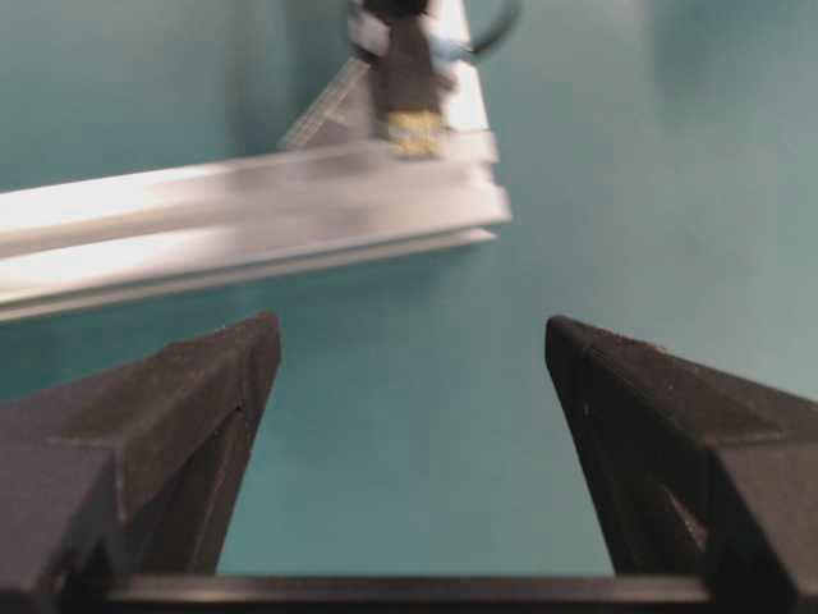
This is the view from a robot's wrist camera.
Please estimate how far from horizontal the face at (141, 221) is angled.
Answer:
24°.
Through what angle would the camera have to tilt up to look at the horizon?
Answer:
75°.
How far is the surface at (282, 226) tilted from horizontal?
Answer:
11°.
